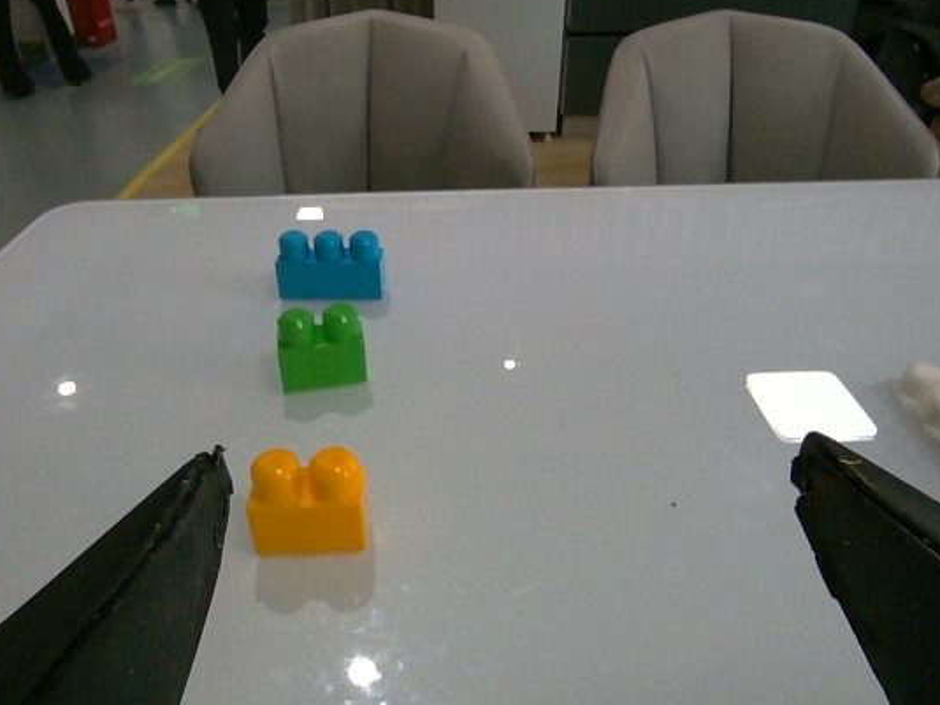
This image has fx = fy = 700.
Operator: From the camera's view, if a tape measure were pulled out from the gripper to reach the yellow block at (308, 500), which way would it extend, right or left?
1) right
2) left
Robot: 2) left
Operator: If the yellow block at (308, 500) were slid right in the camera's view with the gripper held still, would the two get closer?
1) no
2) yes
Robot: 2) yes
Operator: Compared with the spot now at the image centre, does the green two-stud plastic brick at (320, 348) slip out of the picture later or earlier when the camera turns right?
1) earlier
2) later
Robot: 1) earlier
